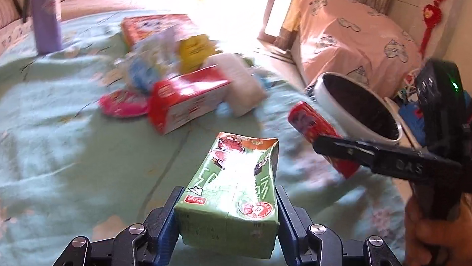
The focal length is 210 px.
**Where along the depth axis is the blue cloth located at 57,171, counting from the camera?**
143 mm.

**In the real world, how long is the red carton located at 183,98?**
90 mm.

